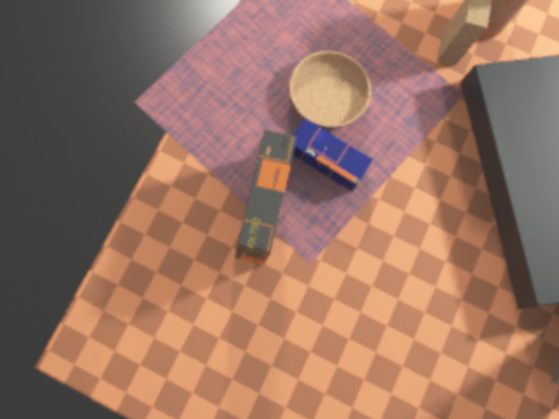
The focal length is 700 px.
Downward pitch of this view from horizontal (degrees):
77 degrees
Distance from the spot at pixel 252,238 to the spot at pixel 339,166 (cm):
13.7 centimeters
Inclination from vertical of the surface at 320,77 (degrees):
90 degrees
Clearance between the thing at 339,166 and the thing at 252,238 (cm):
0.9 centimeters
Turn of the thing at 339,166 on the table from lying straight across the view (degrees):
32 degrees
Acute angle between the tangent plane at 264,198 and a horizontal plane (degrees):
0 degrees
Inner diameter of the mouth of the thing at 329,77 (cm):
8.3 centimeters
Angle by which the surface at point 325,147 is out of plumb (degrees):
90 degrees
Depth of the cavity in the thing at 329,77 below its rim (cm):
1.3 centimeters
